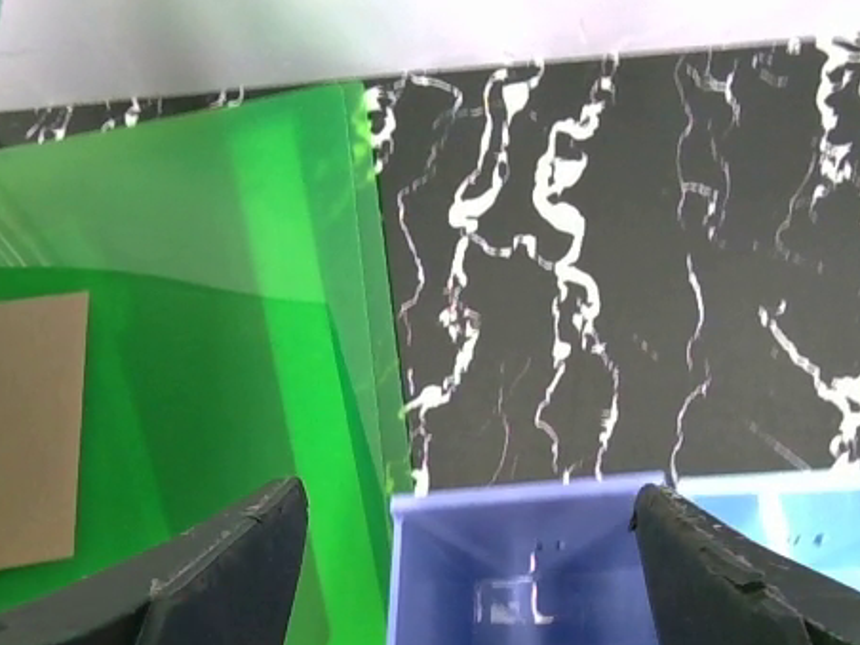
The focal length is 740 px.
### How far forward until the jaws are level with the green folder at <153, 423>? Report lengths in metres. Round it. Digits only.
0.12

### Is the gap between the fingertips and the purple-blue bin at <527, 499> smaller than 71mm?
yes

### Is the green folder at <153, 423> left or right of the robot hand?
left

